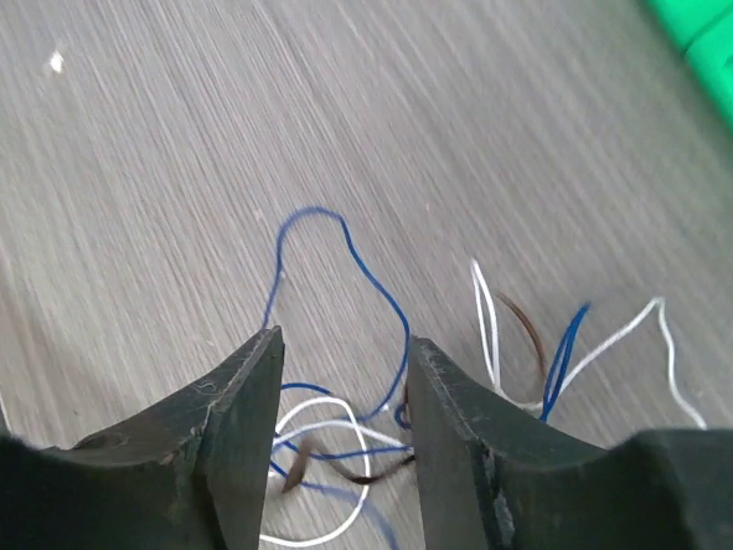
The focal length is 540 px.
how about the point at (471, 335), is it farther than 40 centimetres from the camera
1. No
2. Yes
1.
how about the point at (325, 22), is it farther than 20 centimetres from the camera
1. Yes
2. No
1.
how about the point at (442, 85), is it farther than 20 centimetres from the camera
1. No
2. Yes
2.
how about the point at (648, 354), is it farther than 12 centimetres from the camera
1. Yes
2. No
1.
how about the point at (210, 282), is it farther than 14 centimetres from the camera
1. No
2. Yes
2.
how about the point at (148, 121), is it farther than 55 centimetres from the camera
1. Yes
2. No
2.
